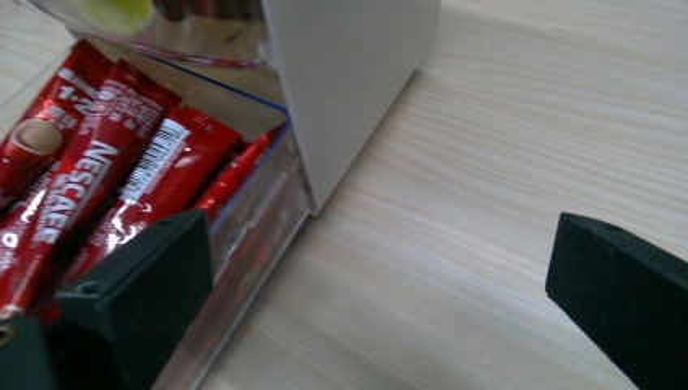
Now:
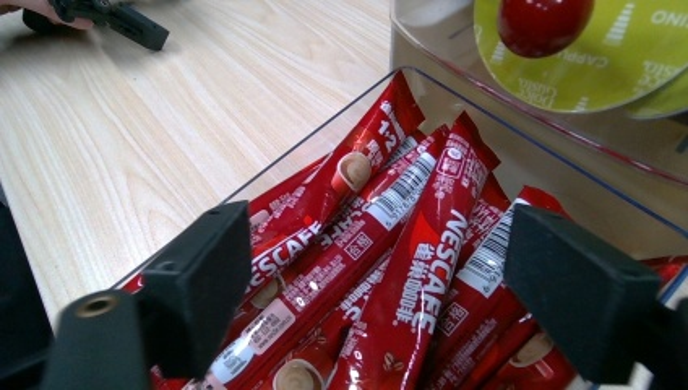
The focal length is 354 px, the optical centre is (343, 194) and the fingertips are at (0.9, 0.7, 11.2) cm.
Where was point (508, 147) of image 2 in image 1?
[178, 81]
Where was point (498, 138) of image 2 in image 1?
[170, 77]
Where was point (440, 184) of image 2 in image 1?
[86, 123]
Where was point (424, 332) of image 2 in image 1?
[44, 243]
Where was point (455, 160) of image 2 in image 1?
[104, 100]
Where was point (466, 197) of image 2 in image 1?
[116, 129]
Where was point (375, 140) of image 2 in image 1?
[57, 105]
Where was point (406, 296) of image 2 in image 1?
[40, 221]
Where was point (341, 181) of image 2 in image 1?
[16, 147]
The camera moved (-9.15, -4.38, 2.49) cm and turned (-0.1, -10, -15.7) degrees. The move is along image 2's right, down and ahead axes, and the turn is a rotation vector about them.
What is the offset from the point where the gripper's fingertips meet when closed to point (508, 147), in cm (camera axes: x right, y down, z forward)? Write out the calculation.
In image 1: (178, 81)
Lens distortion: small
With the camera's turn undone = (178, 81) rotated by (0.1, 10, 15.7) degrees = (281, 56)
Shift in x = 281 - 508 = -227 px
Pixels from centre = 281 - 343 = -62 px
Depth = (focal length · move right - pixels from centre · move ahead) / shift = (354 · (-9.15) - (-62) · 2.49) / (-227) = (-3239.1 - (-154.38)) / (-227) = -3084.72 / (-227) = 13.6 cm
Right of the camera = (x - centre x) · depth / focal length = (508 - 343) · 13.6 / 354 = 6.3 cm
Down from the camera = (y - centre y) · depth / focal length = (147 - 194) · 13.6 / 354 = -1.8 cm
Offset = (right, down, depth) - fingertips = (6.3, -1.8, 13.6) - (0.9, 0.7, 11.2) = (5.4, -2.5, 2.4) cm
Between the fingers? no
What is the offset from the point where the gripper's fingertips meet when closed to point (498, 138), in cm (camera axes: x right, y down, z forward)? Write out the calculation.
In image 1: (170, 77)
Lens distortion: small
With the camera's turn undone = (170, 77) rotated by (0.1, 10, 15.7) degrees = (275, 51)
Shift in x = 275 - 498 = -223 px
Pixels from centre = 275 - 343 = -68 px
Depth = (focal length · move right - pixels from centre · move ahead) / shift = (354 · (-9.15) - (-68) · 2.49) / (-223) = (-3239.1 - (-169.32)) / (-223) = -3069.78 / (-223) = 13.8 cm
Right of the camera = (x - centre x) · depth / focal length = (498 - 343) · 13.8 / 354 = 6.0 cm
Down from the camera = (y - centre y) · depth / focal length = (138 - 194) · 13.8 / 354 = -2.2 cm
Offset = (right, down, depth) - fingertips = (6.0, -2.2, 13.8) - (0.9, 0.7, 11.2) = (5.1, -2.9, 2.6) cm
Between the fingers? no
